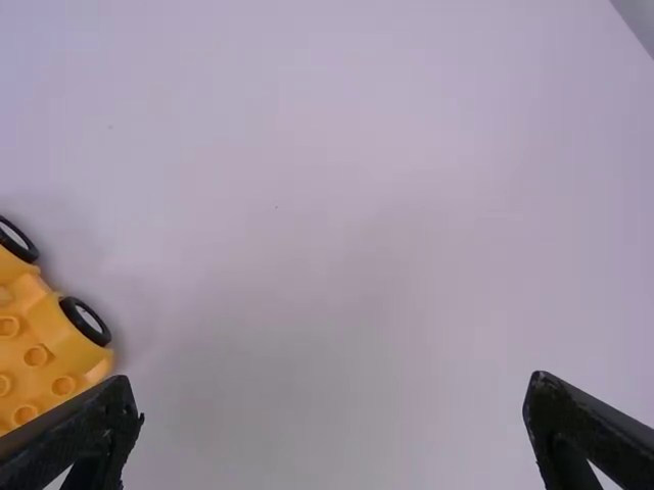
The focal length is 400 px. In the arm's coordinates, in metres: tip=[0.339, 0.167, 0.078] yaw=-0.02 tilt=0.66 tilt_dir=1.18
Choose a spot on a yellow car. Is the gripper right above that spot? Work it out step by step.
Yellow car: pixel (55, 354)
Where the gripper would land: (270, 351)
Error right in the picture ≈ -0.089 m
Error up in the picture ≈ 0.003 m
Picture right, in the arm's axes = (cos(yaw), sin(yaw)) = (cos(-0.02), sin(-0.02)) = (1.000, -0.020)
Picture up, in the arm's axes = (-sin(yaw), cos(yaw)) = (0.020, 1.000)
Move = error right × picture right + error up × picture up = -0.089 × (1.000, -0.020) + 0.003 × (0.020, 1.000) = (-0.089, 0.005) m
Target = tip + move = (0.339, 0.167) + (-0.089, 0.005) = (0.250, 0.172) m
Distance to move = √((-0.089)² + 0.005²) = 0.089 m
Lined up (within 0.02 m)? 0.089 ≥ 0.02, so no
